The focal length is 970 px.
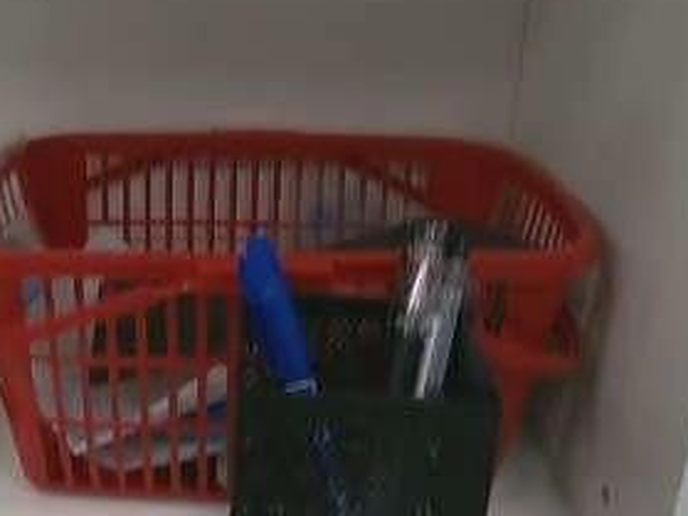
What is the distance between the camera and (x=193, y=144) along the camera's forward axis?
0.49 m

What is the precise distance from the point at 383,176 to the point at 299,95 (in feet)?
0.19

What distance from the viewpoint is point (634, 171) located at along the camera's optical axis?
1.187 feet

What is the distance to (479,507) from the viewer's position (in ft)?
0.89

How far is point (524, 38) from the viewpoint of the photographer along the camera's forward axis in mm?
499

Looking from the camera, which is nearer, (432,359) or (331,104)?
(432,359)

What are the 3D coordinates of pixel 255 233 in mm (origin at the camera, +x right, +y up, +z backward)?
(-48, 13, -512)

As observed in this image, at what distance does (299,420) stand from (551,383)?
205 millimetres

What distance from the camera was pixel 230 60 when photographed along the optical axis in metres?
0.49

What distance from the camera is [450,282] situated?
1.045 ft

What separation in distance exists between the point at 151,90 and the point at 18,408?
0.20m

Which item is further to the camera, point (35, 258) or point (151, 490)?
point (151, 490)

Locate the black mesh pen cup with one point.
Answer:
(363, 453)

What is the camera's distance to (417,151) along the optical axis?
1.634ft

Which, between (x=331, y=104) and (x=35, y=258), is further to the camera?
(x=331, y=104)

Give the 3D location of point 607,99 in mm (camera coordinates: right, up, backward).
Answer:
(96, 58, -389)

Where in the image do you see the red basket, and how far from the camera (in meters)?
[136,220], 0.502 meters

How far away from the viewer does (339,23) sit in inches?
19.19

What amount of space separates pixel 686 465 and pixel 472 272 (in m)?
0.09
